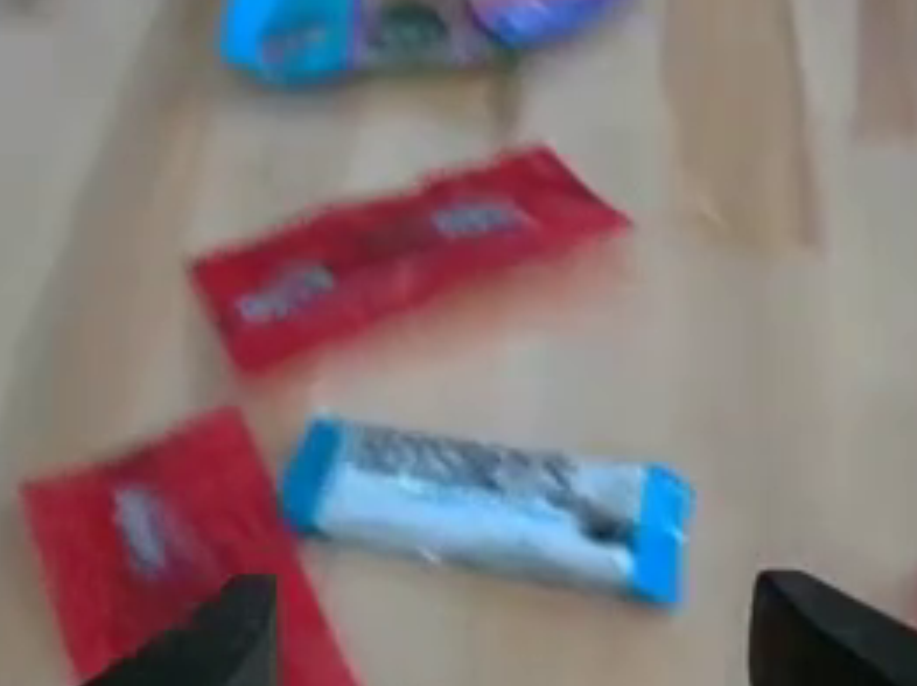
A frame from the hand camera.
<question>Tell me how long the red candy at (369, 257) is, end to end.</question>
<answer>108 mm.</answer>
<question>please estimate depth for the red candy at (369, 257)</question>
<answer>299 mm.</answer>
